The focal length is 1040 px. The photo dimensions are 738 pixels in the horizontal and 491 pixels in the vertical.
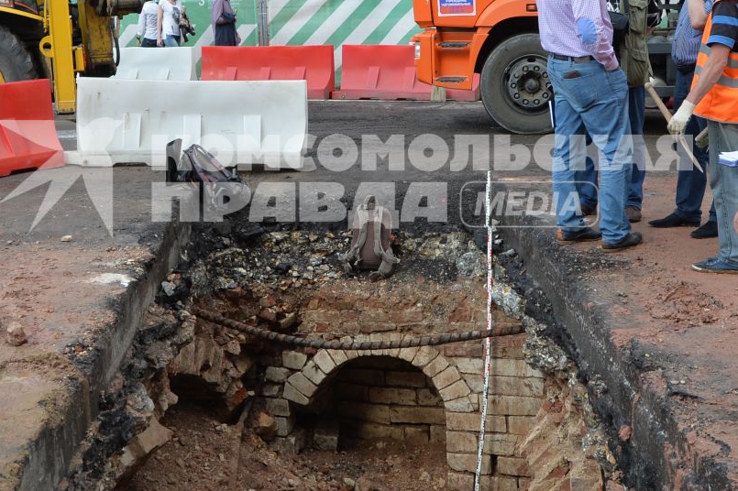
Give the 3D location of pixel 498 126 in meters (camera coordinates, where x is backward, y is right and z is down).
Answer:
(-10.58, 1.32, -1.22)

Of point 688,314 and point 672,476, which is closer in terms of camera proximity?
point 672,476

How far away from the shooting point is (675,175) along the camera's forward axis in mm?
8488

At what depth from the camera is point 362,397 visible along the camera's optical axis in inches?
292

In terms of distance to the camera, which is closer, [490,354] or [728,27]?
[728,27]

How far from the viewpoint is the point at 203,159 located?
7.74 metres

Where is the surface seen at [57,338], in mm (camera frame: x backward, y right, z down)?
(-4524, -1360, 401)

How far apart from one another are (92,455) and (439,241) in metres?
3.29

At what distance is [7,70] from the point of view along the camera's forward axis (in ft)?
27.7

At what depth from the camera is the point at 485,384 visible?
6314 mm

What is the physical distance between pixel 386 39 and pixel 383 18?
0.33m

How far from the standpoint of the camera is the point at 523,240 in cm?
645

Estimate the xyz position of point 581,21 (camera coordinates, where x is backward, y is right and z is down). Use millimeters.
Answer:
(-5300, 1092, -1156)

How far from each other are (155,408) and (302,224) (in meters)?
2.37

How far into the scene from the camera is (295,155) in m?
8.57

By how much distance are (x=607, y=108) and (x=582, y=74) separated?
0.23m

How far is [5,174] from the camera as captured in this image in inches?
326

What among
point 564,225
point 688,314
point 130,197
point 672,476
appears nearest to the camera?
point 672,476

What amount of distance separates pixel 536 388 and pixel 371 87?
8971mm

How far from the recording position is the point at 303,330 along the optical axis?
6.79 metres

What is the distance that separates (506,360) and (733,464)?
289 cm

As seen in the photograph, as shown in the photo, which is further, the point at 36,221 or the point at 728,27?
the point at 36,221

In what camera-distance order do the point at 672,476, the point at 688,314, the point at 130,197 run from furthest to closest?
the point at 130,197
the point at 688,314
the point at 672,476
